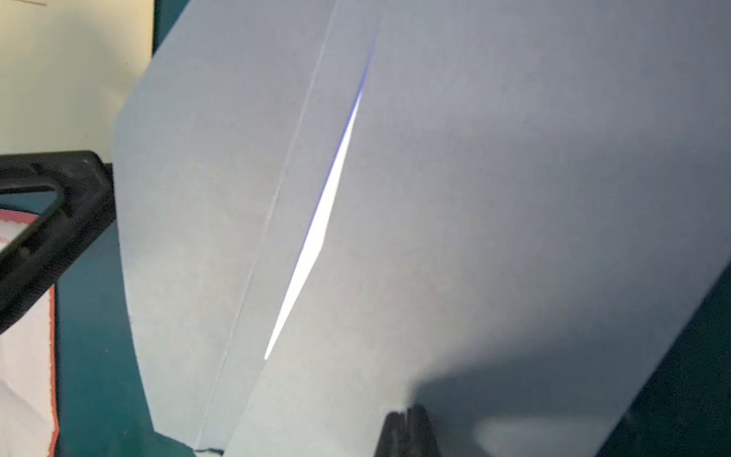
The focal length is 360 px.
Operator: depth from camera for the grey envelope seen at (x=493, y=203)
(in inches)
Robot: 3.3 in
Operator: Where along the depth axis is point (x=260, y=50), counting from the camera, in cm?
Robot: 12.1 cm
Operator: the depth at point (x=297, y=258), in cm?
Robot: 11.8 cm
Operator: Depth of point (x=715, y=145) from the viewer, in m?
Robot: 0.061 m
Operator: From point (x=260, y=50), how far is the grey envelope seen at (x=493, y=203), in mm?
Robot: 88 mm
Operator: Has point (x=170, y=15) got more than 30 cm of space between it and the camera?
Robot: no
